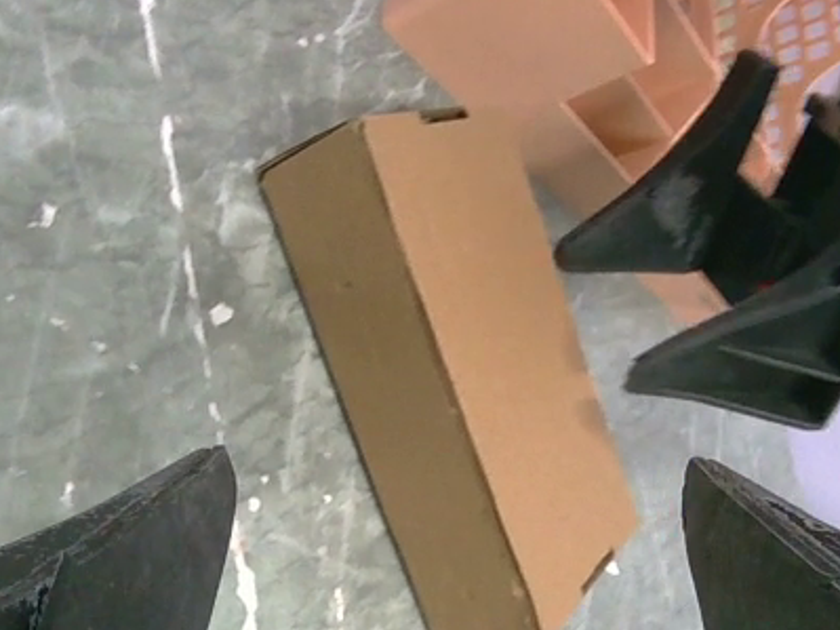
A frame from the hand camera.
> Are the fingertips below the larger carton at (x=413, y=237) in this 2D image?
Yes.
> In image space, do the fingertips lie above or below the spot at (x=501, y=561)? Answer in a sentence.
In the 2D image, the fingertips are above the spot at (x=501, y=561).
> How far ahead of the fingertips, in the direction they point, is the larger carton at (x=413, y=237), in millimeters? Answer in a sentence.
The approach depth from the fingertips to the larger carton at (x=413, y=237) is about 116 millimeters.
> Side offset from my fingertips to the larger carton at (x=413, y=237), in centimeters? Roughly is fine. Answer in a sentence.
With respect to the gripper tips, the lateral displacement of the larger carton at (x=413, y=237) is 2 centimeters left.
